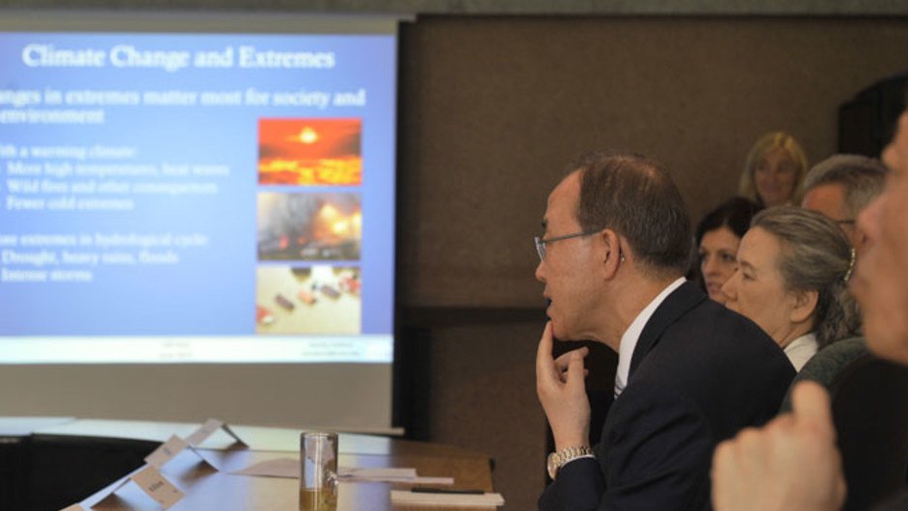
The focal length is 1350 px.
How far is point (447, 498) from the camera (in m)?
2.695
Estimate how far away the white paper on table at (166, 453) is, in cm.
302.0
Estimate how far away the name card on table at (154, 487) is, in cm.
260.2
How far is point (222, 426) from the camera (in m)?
3.414
